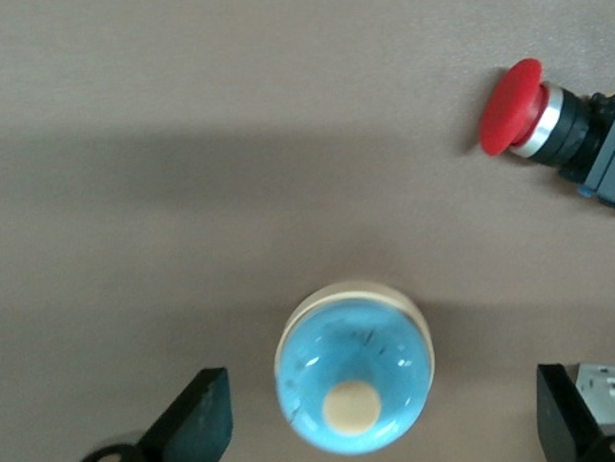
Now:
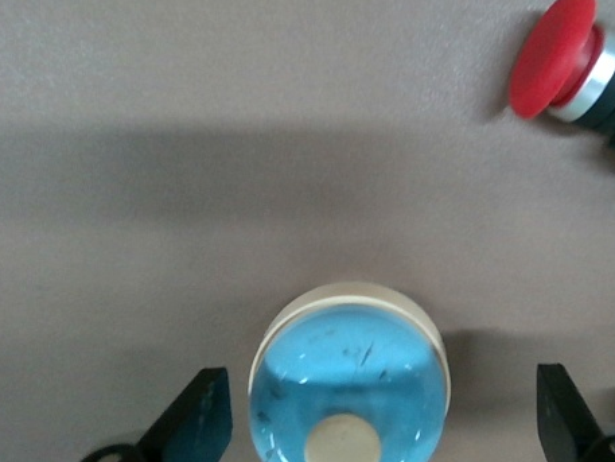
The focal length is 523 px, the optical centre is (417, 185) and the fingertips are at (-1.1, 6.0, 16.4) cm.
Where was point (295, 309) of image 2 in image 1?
[312, 302]
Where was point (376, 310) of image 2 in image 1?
[375, 303]
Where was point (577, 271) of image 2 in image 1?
[535, 271]
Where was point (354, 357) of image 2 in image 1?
[359, 338]
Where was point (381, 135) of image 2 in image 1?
[379, 165]
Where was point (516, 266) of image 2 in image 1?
[486, 267]
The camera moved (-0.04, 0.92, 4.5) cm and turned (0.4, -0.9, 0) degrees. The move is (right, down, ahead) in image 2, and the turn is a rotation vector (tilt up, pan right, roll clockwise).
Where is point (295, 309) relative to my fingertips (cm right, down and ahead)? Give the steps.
In image 1: (312, 302)
Lens distortion: small
With the camera's turn undone = (312, 302) rotated by (-0.4, 0.9, 0) degrees = (320, 305)
Disparity in x = 320 - 295 = 25 px
Pixels from centre = 320 - 417 = -97 px
Depth = (focal length * move right - pixels from centre * move ahead) / disparity = (523 * (-0.04) - (-97) * 4.5) / 25 = (-20.92 - (-436.5)) / 25 = 415.58 / 25 = 16.6 cm
Right of the camera = (x - centre x) * depth / focal length = (295 - 417) * 16.6 / 523 = -3.9 cm
Down from the camera = (y - centre y) * depth / focal length = (309 - 185) * 16.6 / 523 = 3.9 cm
Offset = (right, down, depth) - fingertips = (-3.9, 3.9, 16.6) - (-1.1, 6.0, 16.4) = (-2.8, -2.1, 0.2) cm
Between the fingers? no
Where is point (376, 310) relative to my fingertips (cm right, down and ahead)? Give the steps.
In image 1: (375, 303)
Lens distortion: small
With the camera's turn undone = (375, 303) rotated by (-0.4, 0.9, 0) degrees = (383, 307)
Disparity in x = 383 - 376 = 7 px, too small to triangulate
Estimated depth ~ 15.6 cm
Right of the camera = (x - centre x) * depth / focal length = (376 - 417) * 15.6 / 523 = -1.2 cm
Down from the camera = (y - centre y) * depth / focal length = (310 - 185) * 15.6 / 523 = 3.7 cm
Offset = (right, down, depth) - fingertips = (-1.2, 3.7, 15.6) - (-1.1, 6.0, 16.4) = (-0.1, -2.3, -0.8) cm
Between the fingers? no
